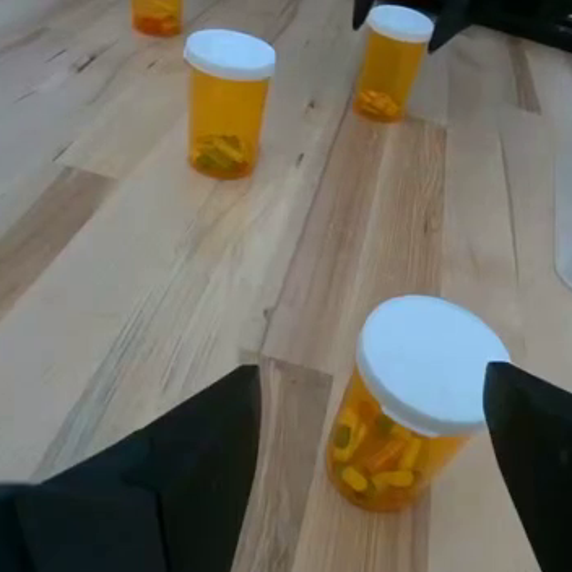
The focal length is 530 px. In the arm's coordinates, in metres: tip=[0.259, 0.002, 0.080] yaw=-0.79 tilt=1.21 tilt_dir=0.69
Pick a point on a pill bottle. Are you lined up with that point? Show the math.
Pill bottle: at (411, 413)
Spot straight below the gripper: (295, 566)
Gap right in the image ≈ 0.018 m
Gap up in the image ≈ 0.016 m
Image right, in the arm's axes = (cos(yaw), sin(yaw)) = (cos(-0.79), sin(-0.79)) = (0.704, -0.710)
Image up, in the arm's axes = (-sin(yaw), cos(yaw)) = (0.710, 0.704)
Move = gap right * image right + gap up * image up = 0.018 * (0.704, -0.710) + 0.016 * (0.710, 0.704) = (0.024, -0.002) m
Goal = tip + move = (0.259, 0.002) + (0.024, -0.002) = (0.283, 0.000) m
Distance to move = sqrt(0.024^2 + (-0.002)^2) = 0.024 m
Lined up (within 0.02 m)? 0.024 >= 0.02, so no
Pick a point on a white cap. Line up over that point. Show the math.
White cap: at (429, 346)
Spot straight below the gripper: (295, 566)
Gap right in the image ≈ 0.025 m
Gap up in the image ≈ 0.037 m
Image right, in the arm's axes = (cos(yaw), sin(yaw)) = (cos(-0.79), sin(-0.79)) = (0.704, -0.710)
Image up, in the arm's axes = (-sin(yaw), cos(yaw)) = (0.710, 0.704)
Move = gap right * image right + gap up * image up = 0.025 * (0.704, -0.710) + 0.037 * (0.710, 0.704) = (0.044, 0.008) m
Goal = tip + move = (0.259, 0.002) + (0.044, 0.008) = (0.303, 0.010) m
Distance to move = sqrt(0.044^2 + 0.008^2) = 0.045 m
Already lined up (within 0.02 m)? 0.045 >= 0.02, so no
